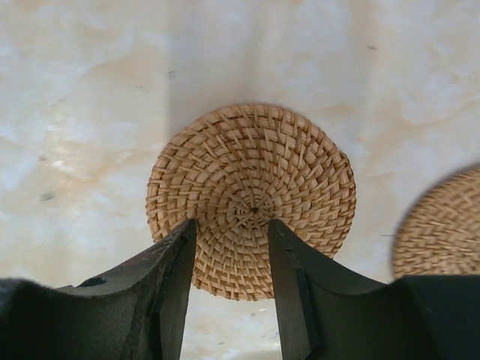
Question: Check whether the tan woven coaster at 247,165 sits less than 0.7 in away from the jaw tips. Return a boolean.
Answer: False

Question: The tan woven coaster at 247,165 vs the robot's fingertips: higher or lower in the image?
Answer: Higher

